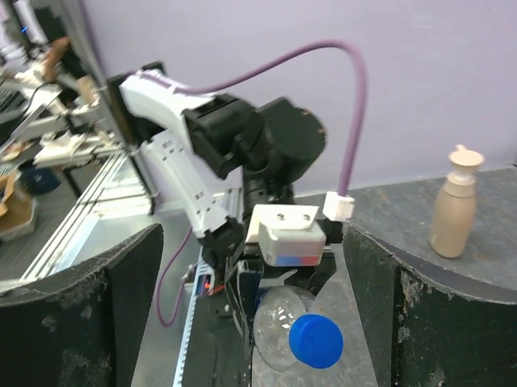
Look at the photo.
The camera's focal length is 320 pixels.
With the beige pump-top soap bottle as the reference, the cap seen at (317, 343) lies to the left in the picture.
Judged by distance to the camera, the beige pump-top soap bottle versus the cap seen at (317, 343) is farther.
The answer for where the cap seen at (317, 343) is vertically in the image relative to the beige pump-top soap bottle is down.
